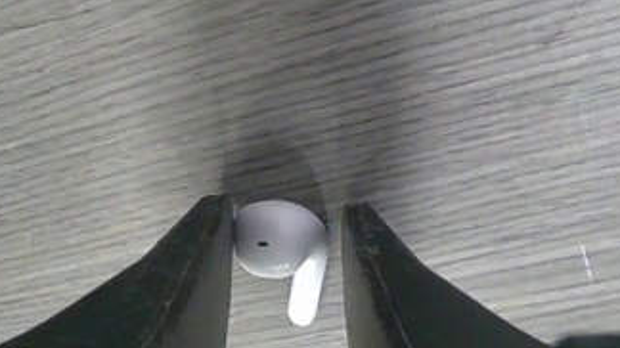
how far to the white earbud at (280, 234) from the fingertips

Something like 0.3 cm.

